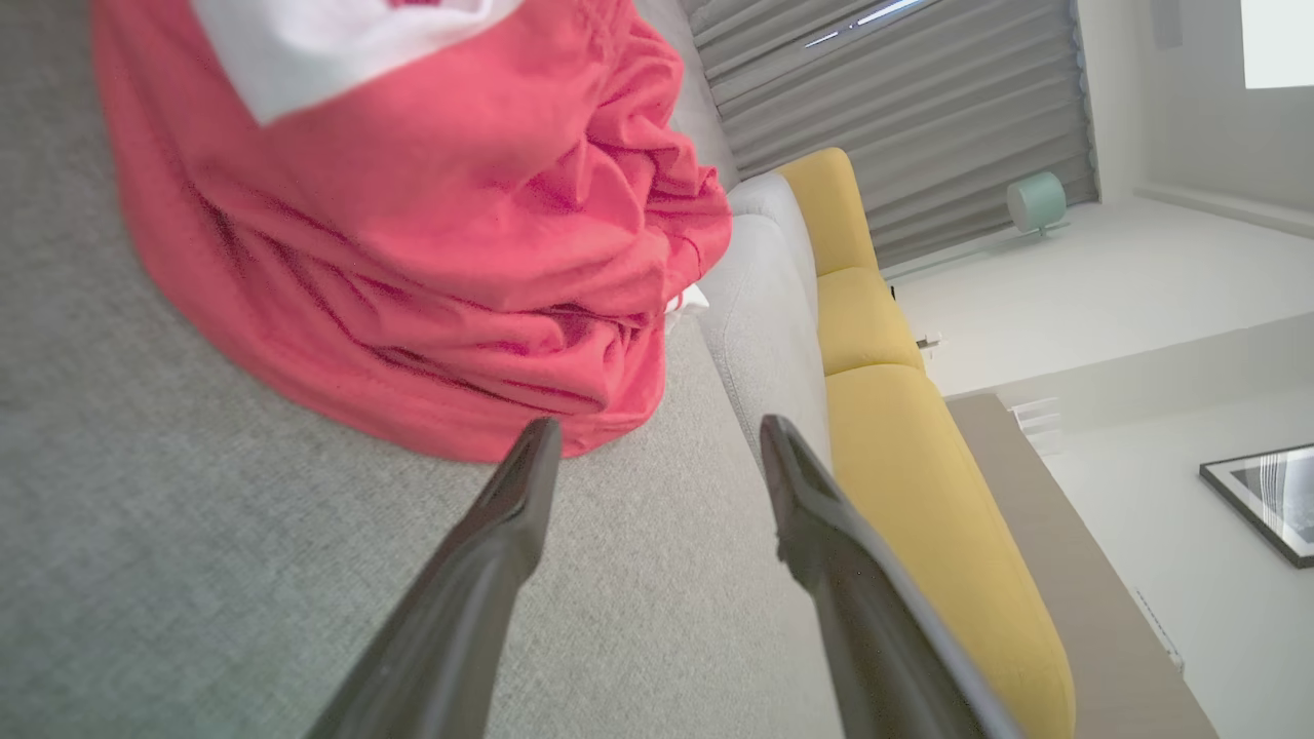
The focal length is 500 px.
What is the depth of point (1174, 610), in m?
1.21
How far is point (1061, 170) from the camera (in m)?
3.03
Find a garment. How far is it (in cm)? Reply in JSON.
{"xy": [426, 234], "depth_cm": 10.9}
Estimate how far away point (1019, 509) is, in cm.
133.6
